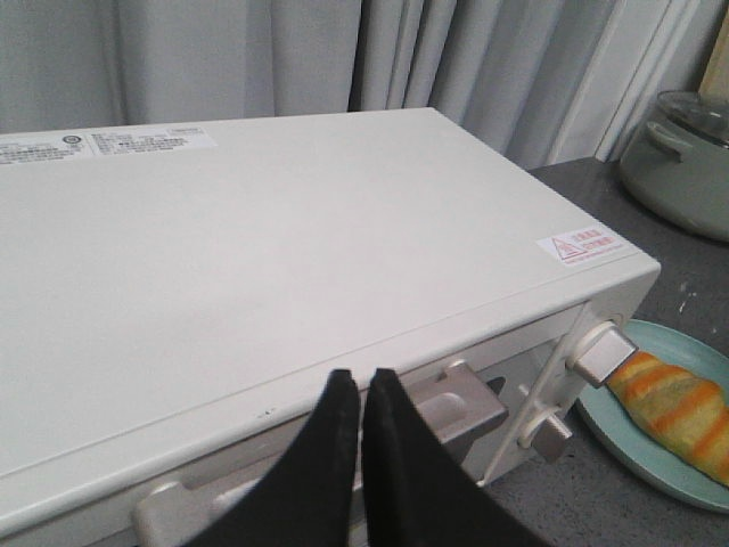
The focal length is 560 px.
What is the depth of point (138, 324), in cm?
19.3
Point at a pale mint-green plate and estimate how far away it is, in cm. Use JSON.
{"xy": [646, 458], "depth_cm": 43.9}
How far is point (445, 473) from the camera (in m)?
0.075
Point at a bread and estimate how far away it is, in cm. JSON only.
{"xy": [679, 407], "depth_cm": 44.6}
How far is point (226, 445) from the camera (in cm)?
16.9
